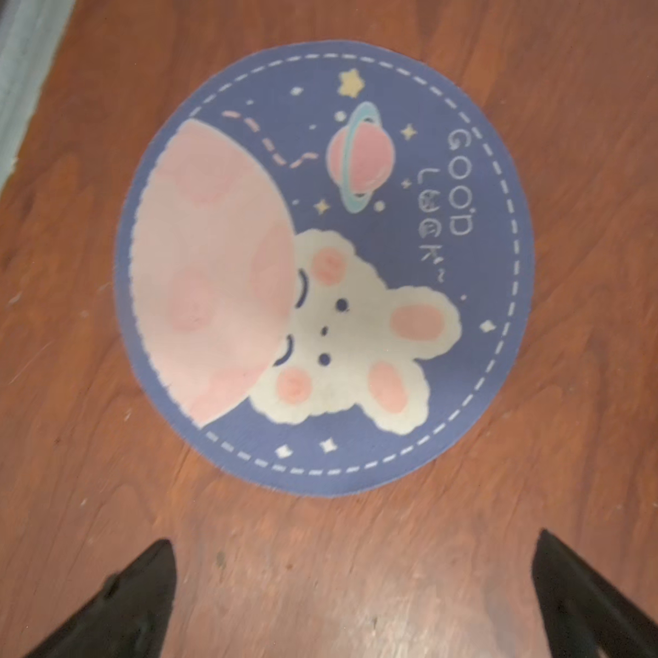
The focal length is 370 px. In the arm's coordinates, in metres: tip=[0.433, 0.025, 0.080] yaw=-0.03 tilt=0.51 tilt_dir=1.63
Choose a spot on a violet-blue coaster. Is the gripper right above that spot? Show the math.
Violet-blue coaster: at (323, 279)
Spot straight below the gripper: (365, 470)
Offset right in the picture ≈ -0.017 m
Offset up in the picture ≈ 0.076 m
Picture right, in the arm's axes = (cos(yaw), sin(yaw)) = (cos(-0.03), sin(-0.03)) = (1.000, -0.030)
Picture up, in the arm's axes = (-sin(yaw), cos(yaw)) = (0.030, 1.000)
Move = offset right × picture right + offset up × picture up = -0.017 × (1.000, -0.030) + 0.076 × (0.030, 1.000) = (-0.015, 0.077) m
New position = tip + move = (0.433, 0.025) + (-0.015, 0.077) = (0.418, 0.102) m
Length of the move = √((-0.015)² + 0.077²) = 0.078 m
Lined up (within 0.02 m)? 0.078 ≥ 0.02, so no
